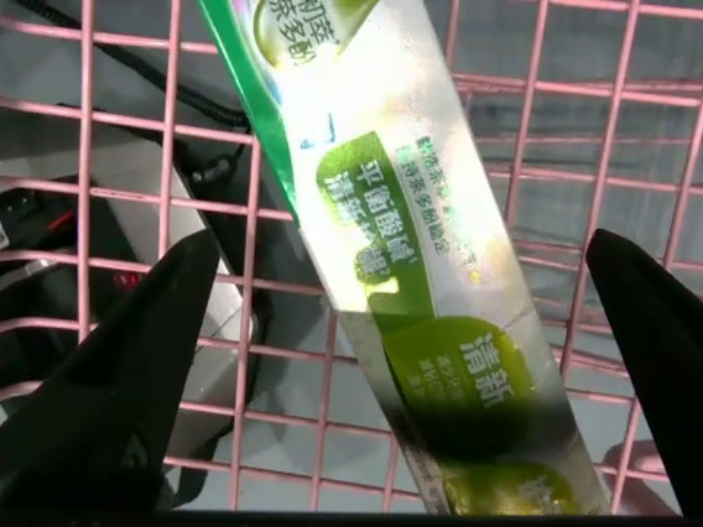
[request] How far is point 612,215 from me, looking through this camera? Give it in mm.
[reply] 701 mm.
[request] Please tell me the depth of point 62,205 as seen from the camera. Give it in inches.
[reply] 24.1 in.
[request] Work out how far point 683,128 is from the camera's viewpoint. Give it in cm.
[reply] 66.6 cm.
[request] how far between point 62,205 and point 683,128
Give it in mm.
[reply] 848 mm.
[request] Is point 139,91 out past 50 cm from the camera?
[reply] Yes.
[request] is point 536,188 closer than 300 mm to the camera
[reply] No.
